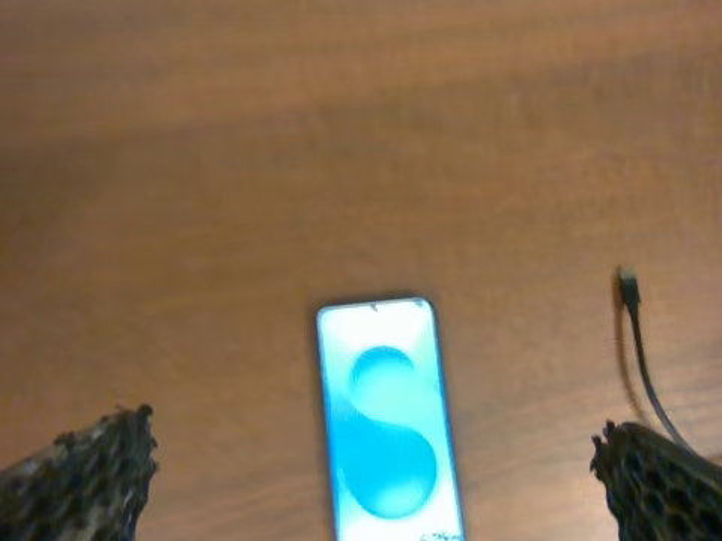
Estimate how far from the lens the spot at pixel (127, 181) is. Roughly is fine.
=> 13 in
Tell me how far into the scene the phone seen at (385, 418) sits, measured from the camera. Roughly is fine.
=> 12 in
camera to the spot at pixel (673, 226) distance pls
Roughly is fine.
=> 13 in
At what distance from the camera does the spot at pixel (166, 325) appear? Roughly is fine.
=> 13 in
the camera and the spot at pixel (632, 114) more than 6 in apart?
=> yes
